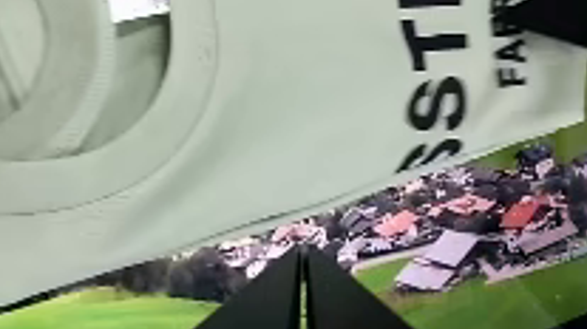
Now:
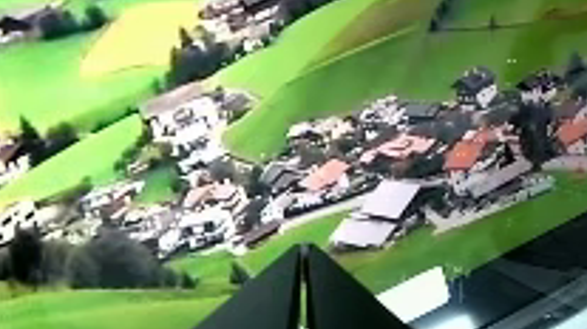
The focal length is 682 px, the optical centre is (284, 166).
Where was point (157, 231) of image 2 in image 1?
[246, 260]
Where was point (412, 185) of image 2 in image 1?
[470, 238]
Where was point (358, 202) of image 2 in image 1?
[423, 251]
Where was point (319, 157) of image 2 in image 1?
[392, 207]
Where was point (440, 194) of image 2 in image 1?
[495, 249]
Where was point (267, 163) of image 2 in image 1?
[348, 209]
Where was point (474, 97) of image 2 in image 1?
[533, 168]
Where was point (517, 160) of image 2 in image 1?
[565, 224]
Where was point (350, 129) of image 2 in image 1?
[423, 186]
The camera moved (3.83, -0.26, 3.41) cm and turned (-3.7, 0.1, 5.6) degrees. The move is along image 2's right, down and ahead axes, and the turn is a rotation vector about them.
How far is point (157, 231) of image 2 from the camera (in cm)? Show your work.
Match in image 1: (246, 260)
Lens distortion: small
Without the rotation = (246, 260) rotated by (3.7, -0.1, -5.6) degrees = (252, 219)
Shift in x = 252 - 157 = 95 px
Pixels from centre = 252 - 284 = -32 px
Depth = (focal length * move right - pixels from centre * move ahead) / shift = (682 * 3.83 - (-32) * 3.41) / 95 = (2612.06 - (-109.12)) / 95 = 2721.18 / 95 = 28.6 cm
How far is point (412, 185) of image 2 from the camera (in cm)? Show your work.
Match in image 1: (470, 238)
Lens distortion: small
Without the rotation = (470, 238) rotated by (3.7, -0.1, -5.6) degrees = (472, 175)
Shift in x = 472 - 412 = 60 px
Pixels from centre = 472 - 284 = 188 px
Depth = (focal length * move right - pixels from centre * move ahead) / shift = (682 * 3.83 - 188 * 3.41) / 60 = (2612.06 - 641.08) / 60 = 1970.98 / 60 = 32.8 cm
